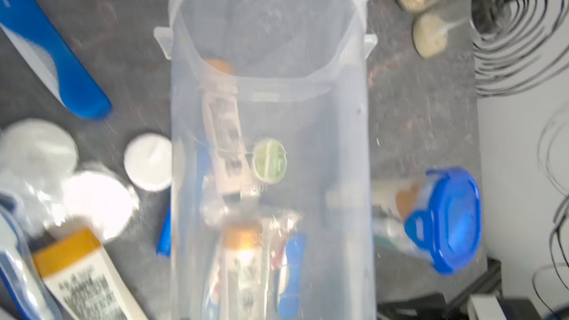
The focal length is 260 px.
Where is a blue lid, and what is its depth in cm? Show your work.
Location: (449, 236)
Edges: (432, 256), (468, 173)
Apparent size = √((468 − 432)² + (256 − 173)²) = 90 px
Actual size ≈ 8.2 cm
Distance = focal length × actual size / apparent size = 260 × 8.2 / 90 = 23.7 cm
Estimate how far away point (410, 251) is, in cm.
25.7
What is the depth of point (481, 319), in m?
0.235
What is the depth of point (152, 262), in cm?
23.6
